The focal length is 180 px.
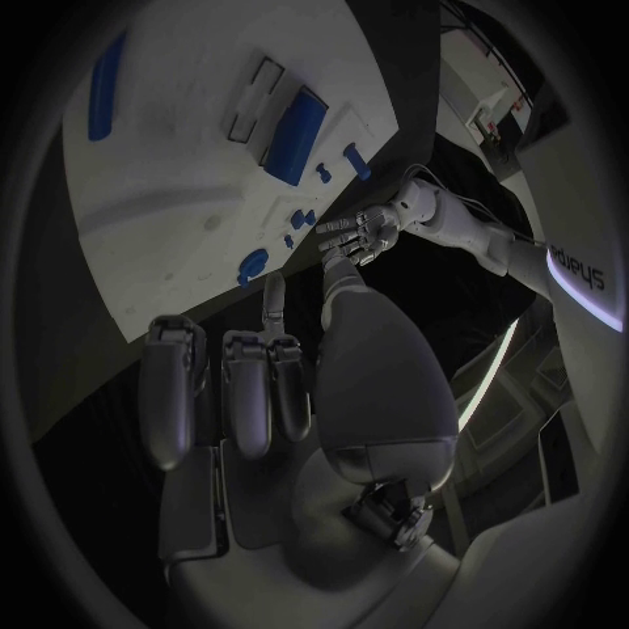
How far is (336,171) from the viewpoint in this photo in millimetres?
238

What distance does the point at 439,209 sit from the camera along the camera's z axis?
35.1 centimetres

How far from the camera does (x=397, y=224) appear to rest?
0.37 meters

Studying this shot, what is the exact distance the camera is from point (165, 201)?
3.98 inches

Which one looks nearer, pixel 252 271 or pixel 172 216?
pixel 172 216

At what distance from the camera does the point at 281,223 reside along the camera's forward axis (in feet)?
0.90

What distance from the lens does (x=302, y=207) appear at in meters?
0.28

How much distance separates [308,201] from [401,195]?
0.23 metres

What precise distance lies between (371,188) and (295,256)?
262 millimetres

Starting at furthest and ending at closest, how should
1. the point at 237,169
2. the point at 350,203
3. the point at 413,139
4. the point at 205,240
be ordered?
the point at 350,203 → the point at 413,139 → the point at 205,240 → the point at 237,169

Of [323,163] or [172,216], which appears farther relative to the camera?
[323,163]

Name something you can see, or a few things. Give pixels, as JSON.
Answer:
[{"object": "bar", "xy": [105, 85]}]

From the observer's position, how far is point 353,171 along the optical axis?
27.3 cm

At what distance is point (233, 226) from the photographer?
0.601 ft

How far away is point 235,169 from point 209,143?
4.0 cm

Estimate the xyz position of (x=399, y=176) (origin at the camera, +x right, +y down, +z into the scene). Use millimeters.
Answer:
(282, -350, 452)

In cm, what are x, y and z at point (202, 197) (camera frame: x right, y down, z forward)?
(-9.6, -8.3, 12.6)

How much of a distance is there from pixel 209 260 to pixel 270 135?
14.4cm
